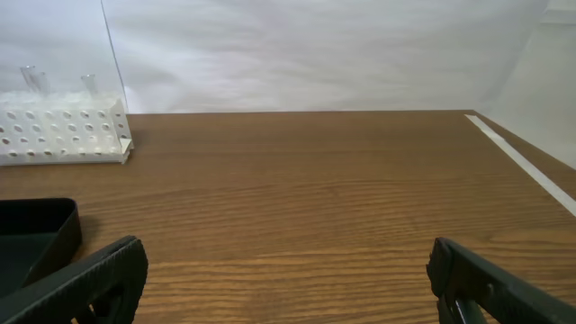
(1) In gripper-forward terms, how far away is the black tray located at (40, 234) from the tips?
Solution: 165 mm
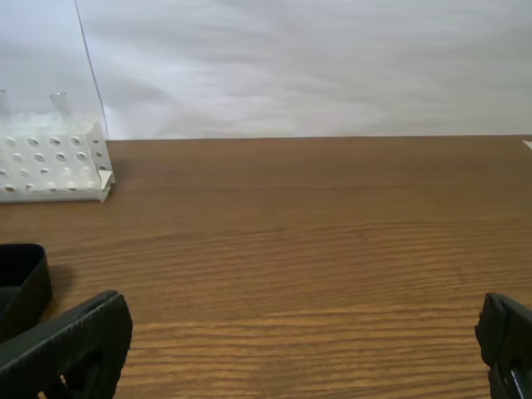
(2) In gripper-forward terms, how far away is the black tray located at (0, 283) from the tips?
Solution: 166 mm
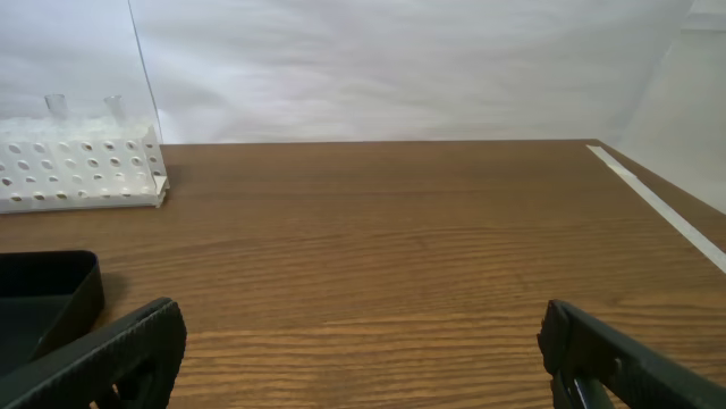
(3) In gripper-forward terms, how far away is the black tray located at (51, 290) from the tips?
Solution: 166 mm
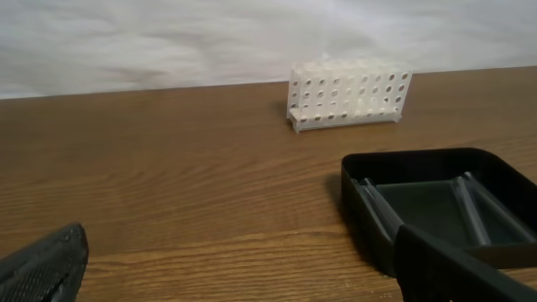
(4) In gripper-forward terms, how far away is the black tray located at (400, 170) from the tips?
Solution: 249 mm
